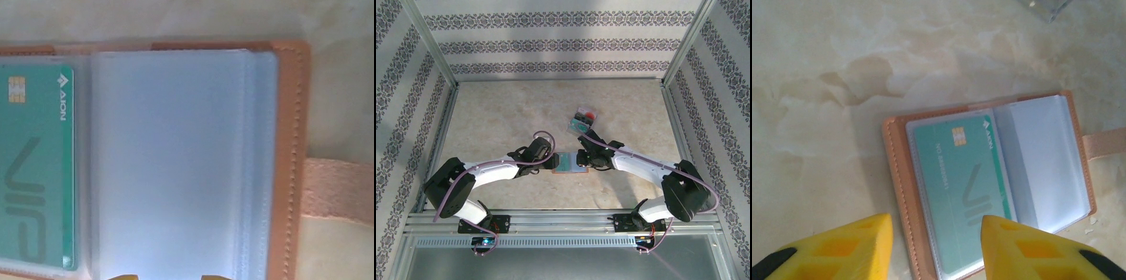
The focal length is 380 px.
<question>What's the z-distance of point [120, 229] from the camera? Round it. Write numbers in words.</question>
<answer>fifteen centimetres</answer>
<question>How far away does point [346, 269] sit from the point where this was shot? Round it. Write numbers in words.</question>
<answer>fourteen centimetres</answer>
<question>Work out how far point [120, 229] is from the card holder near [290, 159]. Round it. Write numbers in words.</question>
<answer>seven centimetres</answer>
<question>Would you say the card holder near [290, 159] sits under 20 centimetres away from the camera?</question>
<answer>yes</answer>
